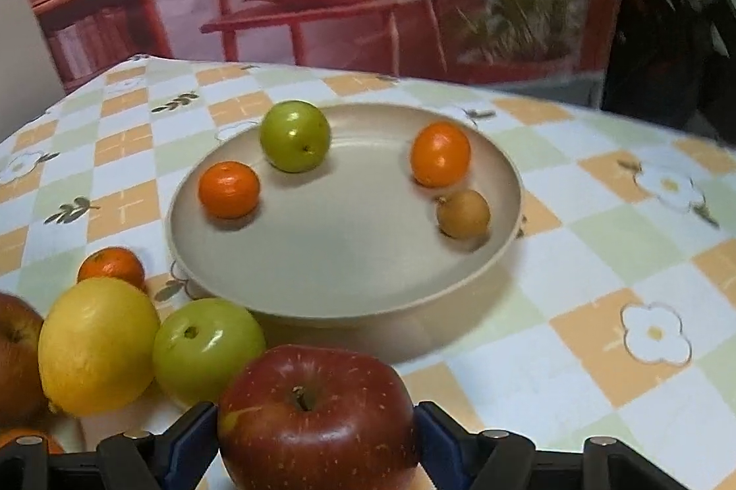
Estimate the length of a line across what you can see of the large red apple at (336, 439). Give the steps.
Real span ≈ 5.2 cm
Endpoints: (219, 439), (416, 439)
Span in the image = 416 − 219 = 197 px
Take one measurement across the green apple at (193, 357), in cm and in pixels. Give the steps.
Real span ≈ 4.6 cm
Endpoints: (163, 390), (241, 307)
Span in the image = √((241 − 163)² + (390 − 307)²) = 114 px
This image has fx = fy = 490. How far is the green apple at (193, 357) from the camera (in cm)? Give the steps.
Distance from the camera = focal length × real span ÷ span in the image = 490 × 4.6 ÷ 114 = 19.8 cm
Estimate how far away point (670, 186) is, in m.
0.270
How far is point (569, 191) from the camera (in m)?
0.278
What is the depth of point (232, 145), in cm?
31.7
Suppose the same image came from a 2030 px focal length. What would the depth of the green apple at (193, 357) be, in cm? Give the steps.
Distance from the camera = focal length × real span ÷ span in the image = 2030 × 4.6 ÷ 114 = 81.9 cm
